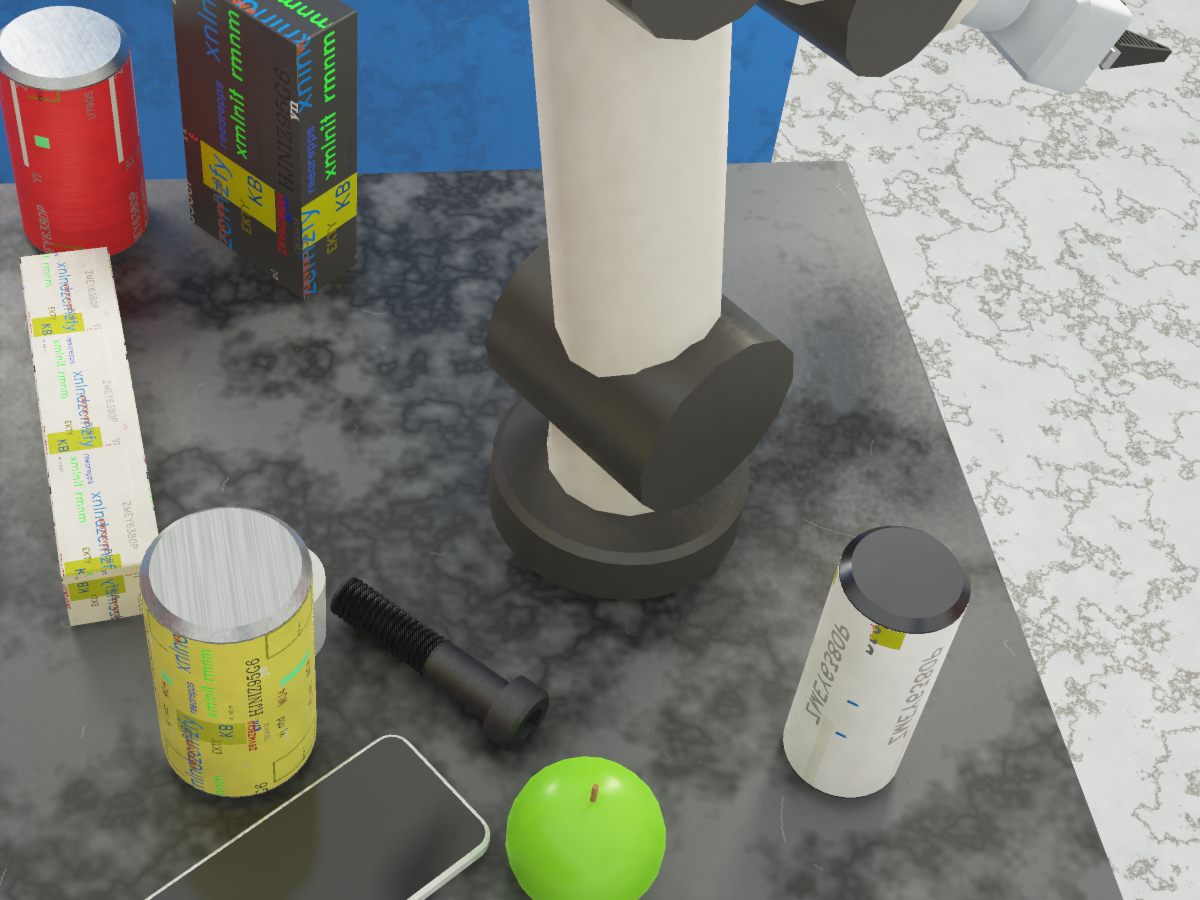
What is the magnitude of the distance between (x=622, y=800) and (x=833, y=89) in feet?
6.611

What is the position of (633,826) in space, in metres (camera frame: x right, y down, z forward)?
(0.013, 0.149, 0.727)

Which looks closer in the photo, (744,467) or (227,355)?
(744,467)

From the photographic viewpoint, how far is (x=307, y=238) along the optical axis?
0.947m

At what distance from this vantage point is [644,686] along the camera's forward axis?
32.99 inches

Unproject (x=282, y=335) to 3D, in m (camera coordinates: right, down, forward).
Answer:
(-0.166, -0.060, 0.959)

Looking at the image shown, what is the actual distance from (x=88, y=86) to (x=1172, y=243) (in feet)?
6.151

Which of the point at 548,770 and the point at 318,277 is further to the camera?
the point at 318,277

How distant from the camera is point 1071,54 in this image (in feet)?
2.975

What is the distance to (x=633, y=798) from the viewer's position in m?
0.734

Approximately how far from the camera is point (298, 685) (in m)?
0.740

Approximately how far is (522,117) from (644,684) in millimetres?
517

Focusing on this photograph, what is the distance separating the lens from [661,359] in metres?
0.773

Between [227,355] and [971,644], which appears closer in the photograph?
[971,644]

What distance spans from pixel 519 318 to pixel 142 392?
22.7 cm

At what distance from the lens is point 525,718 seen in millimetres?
790

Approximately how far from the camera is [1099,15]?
89.4cm
